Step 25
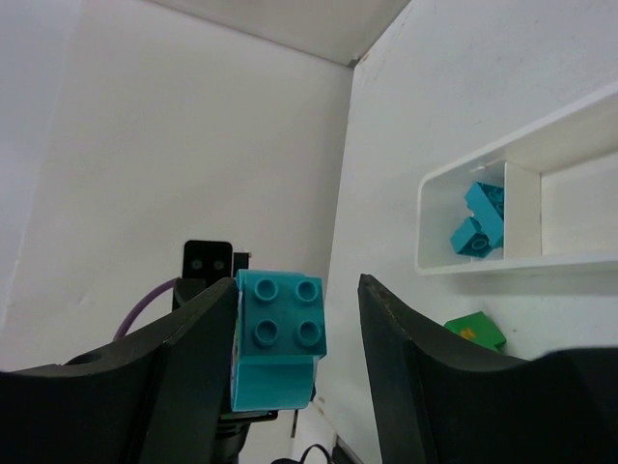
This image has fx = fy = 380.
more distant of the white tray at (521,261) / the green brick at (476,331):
The green brick
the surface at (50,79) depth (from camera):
73.1 cm
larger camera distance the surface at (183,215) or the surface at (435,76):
The surface at (183,215)
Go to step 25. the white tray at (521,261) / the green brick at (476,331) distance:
9.5 cm
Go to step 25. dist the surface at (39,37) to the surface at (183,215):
44.4 cm
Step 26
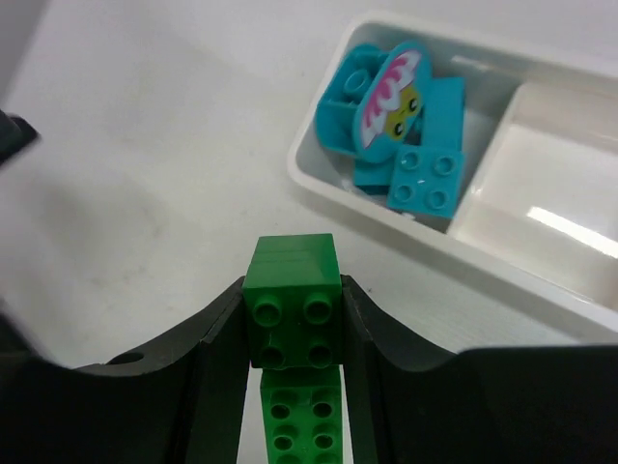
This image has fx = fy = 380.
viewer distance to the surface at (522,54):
16.4 cm
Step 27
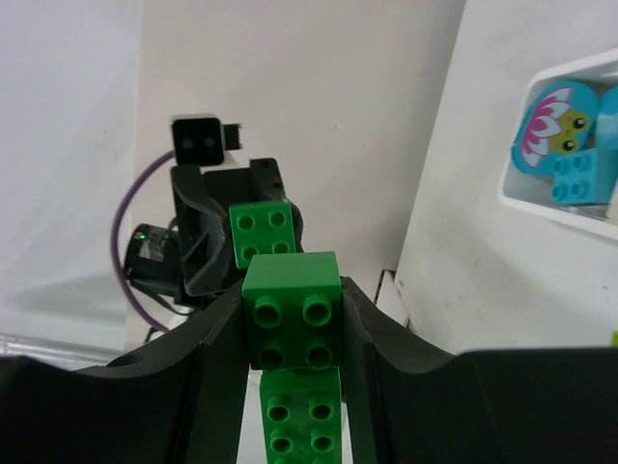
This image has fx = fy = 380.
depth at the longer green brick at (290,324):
12.4 cm
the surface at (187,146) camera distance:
32.2 cm
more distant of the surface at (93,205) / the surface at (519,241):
The surface at (93,205)
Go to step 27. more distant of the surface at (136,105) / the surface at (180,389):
The surface at (136,105)
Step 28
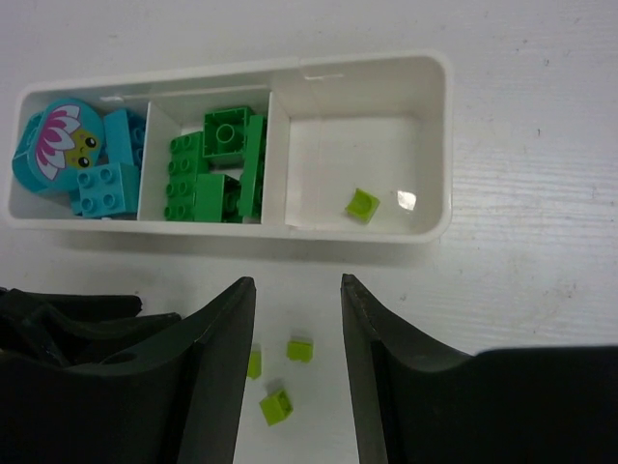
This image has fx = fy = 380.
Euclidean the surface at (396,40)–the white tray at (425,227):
14.3 cm
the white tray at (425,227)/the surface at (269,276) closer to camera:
The white tray at (425,227)
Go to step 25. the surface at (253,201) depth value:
78.4 cm
